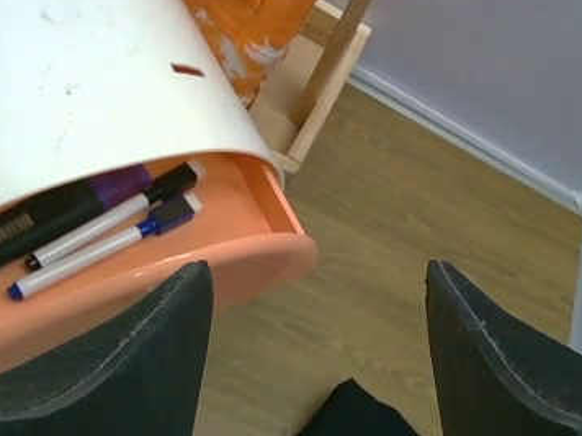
distance from camera to point (0, 286) (cm)?
=> 33.1
checking depth order, point (146, 417) or point (218, 90) nearer the camera?
=> point (146, 417)
I'm trying to figure out if point (226, 35) or point (244, 177) is closer to the camera. Which?
=> point (244, 177)
How much distance separates the camera from point (528, 142) (cm)?
=> 74.5
Determine the distance from point (226, 35) to point (280, 262). Give it in cm.
=> 23.9
How far does point (280, 262) lie from the point of view of this shot (cm)?
=> 34.5
How much is the distance from point (218, 90) to point (244, 177) (cm)?
=> 6.3
